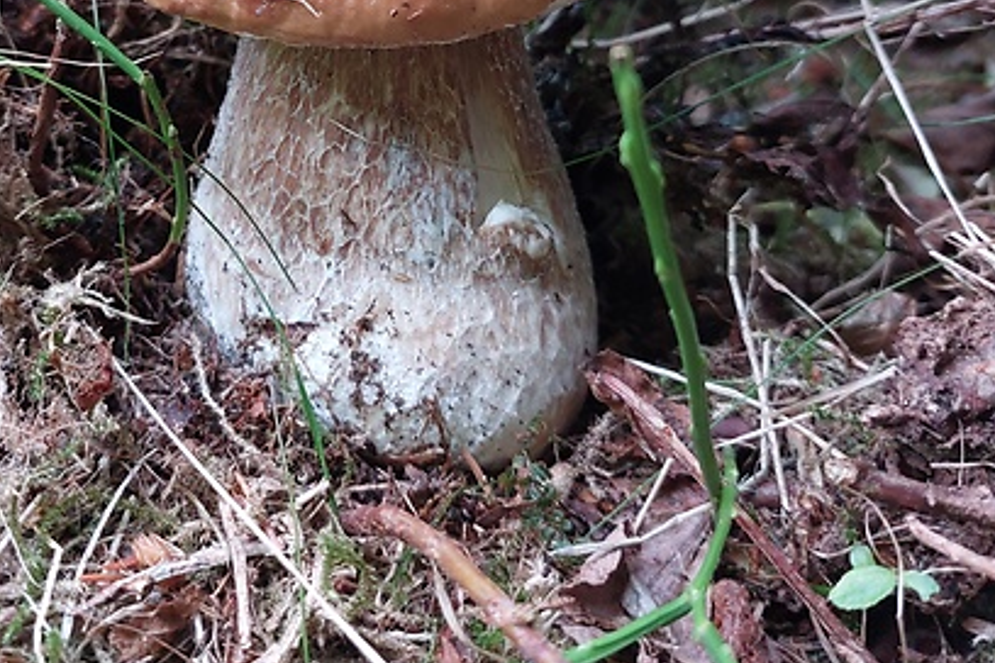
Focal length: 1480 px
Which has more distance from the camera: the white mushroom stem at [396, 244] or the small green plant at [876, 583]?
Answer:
white mushroom stem
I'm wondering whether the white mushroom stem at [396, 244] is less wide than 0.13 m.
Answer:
yes
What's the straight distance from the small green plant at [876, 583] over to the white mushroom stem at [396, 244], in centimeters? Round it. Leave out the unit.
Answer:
9
